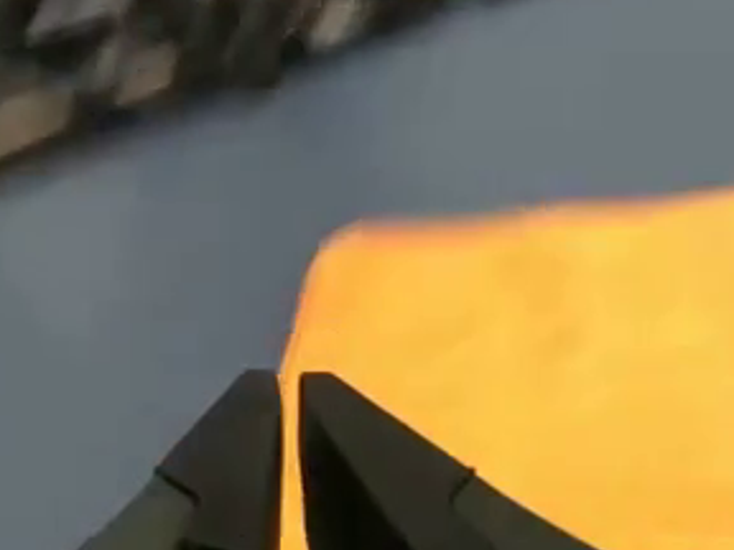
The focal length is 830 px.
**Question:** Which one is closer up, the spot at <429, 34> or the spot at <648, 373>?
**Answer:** the spot at <648, 373>

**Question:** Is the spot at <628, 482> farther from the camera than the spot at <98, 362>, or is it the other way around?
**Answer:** the spot at <98, 362>

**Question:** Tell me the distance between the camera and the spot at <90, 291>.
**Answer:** roughly 20 inches

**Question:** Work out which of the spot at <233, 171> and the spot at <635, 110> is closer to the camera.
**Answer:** the spot at <635, 110>

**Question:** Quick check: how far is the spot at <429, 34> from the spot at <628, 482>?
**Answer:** roughly 17 inches

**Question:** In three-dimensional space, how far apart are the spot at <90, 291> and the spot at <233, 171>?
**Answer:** roughly 5 inches

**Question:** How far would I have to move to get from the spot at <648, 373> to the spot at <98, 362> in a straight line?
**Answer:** roughly 11 inches

